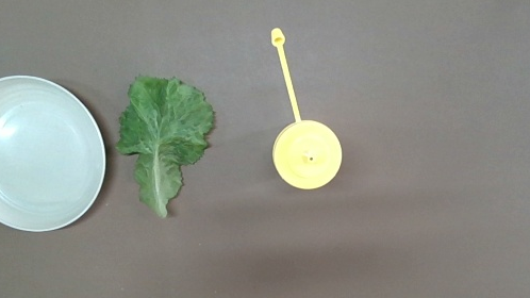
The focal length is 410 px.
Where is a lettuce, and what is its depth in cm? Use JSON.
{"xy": [163, 136], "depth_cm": 51.8}
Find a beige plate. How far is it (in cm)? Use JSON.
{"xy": [29, 151], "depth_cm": 54.1}
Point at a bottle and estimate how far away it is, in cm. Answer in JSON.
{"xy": [309, 153], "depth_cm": 36.0}
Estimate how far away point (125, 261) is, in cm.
56.8
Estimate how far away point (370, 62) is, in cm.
51.2
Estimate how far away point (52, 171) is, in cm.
54.5
